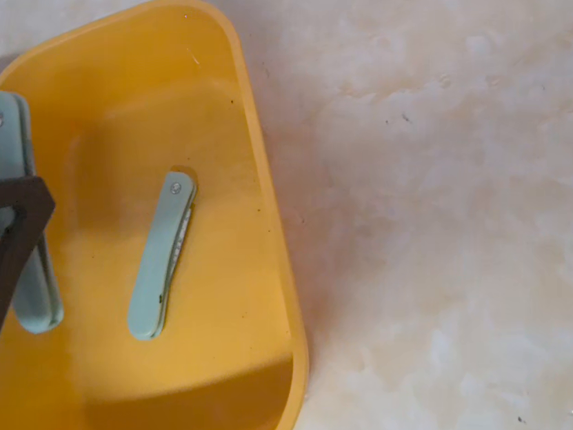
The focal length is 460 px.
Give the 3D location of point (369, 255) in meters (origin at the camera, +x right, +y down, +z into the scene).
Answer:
(0.049, 0.022, 0.270)

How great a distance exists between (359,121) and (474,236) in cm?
9.8

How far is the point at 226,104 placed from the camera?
0.320 m

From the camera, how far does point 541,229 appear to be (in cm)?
25.4

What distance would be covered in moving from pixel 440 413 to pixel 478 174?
0.422ft

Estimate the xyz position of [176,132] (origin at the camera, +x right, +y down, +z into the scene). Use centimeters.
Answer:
(-7.5, -5.2, 32.2)

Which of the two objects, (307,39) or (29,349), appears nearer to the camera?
(29,349)

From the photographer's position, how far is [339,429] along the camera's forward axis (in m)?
0.246

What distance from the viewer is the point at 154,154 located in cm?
32.0

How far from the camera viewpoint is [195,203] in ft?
0.993

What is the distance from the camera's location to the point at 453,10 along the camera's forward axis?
1.017ft

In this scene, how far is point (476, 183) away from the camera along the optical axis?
0.270 m

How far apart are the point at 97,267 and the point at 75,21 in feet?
0.660

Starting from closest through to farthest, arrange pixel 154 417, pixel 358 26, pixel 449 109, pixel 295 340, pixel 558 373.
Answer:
pixel 295 340 → pixel 558 373 → pixel 154 417 → pixel 449 109 → pixel 358 26

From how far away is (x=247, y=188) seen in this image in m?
0.298

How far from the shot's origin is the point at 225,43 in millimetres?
276

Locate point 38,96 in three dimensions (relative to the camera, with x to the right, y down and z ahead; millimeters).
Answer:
(-157, -70, 301)

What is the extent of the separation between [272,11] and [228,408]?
0.255m

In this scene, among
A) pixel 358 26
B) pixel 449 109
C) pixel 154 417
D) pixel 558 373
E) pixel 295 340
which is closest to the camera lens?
pixel 295 340

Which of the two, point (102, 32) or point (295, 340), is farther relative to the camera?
point (102, 32)

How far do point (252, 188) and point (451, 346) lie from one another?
0.481 ft

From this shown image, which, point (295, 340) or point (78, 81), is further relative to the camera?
point (78, 81)

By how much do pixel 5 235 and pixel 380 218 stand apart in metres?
0.189
